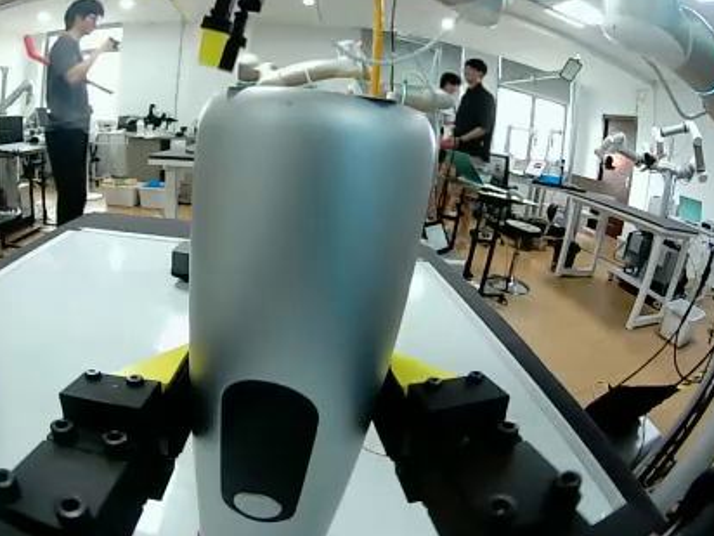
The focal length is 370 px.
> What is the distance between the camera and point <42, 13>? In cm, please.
253.4 centimeters
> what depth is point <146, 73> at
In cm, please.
406.5 centimeters
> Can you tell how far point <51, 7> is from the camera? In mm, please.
2480 millimeters
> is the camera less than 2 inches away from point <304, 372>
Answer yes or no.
No
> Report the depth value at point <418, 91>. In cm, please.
185.4 centimeters
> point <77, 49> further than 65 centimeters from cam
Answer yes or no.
Yes
